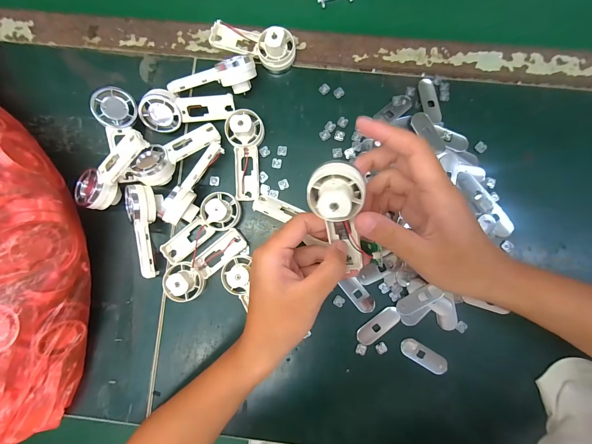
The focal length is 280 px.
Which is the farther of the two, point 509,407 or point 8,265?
point 509,407

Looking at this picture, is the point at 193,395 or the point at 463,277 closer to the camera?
the point at 463,277

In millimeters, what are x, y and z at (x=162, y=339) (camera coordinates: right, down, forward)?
(-143, 126, 300)

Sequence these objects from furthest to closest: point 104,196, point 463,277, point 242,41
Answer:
point 242,41 → point 104,196 → point 463,277

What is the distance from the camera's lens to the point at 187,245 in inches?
11.78

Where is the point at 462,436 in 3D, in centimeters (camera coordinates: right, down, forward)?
(17.2, 22.1, 28.9)

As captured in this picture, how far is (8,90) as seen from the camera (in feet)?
1.045

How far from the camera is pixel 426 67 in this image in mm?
303

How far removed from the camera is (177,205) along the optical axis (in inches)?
10.63

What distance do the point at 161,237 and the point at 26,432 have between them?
0.758ft

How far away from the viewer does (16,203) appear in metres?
0.231

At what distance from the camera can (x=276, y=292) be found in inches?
8.08

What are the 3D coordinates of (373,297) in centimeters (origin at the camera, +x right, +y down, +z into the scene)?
(8.1, 7.9, 29.3)

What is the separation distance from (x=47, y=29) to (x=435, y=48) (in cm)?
43.7

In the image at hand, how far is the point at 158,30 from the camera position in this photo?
318mm

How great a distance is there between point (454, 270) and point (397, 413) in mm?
213

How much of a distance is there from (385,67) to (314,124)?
0.098 m

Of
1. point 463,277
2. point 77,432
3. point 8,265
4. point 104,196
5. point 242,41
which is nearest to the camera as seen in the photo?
point 463,277

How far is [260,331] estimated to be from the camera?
0.211m

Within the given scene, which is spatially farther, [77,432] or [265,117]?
[77,432]

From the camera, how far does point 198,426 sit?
0.237 m

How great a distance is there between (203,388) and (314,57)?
343 mm

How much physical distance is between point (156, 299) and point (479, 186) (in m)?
0.357
